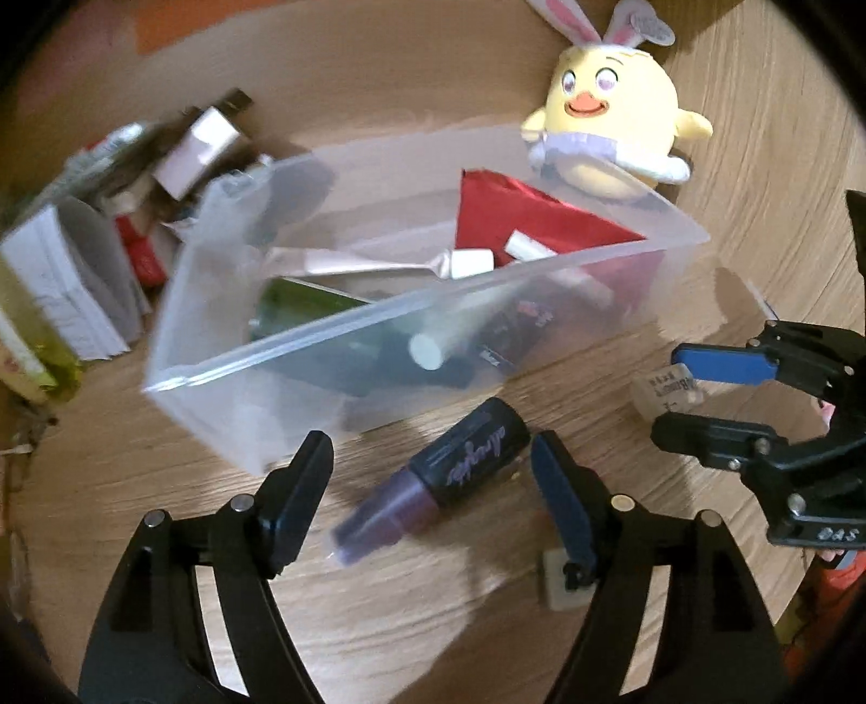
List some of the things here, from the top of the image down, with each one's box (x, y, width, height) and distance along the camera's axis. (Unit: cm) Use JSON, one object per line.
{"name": "clear plastic box", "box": [145, 126, 563, 348], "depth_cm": 11.2}
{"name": "red packet", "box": [455, 170, 209, 134], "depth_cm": 18.0}
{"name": "white cylinder", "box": [504, 230, 111, 79], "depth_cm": 18.0}
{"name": "dark green object", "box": [250, 278, 118, 62], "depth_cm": 12.0}
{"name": "purple marker", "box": [332, 397, 198, 169], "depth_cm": 11.1}
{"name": "small beige cube", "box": [542, 548, 54, 63], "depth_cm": 8.7}

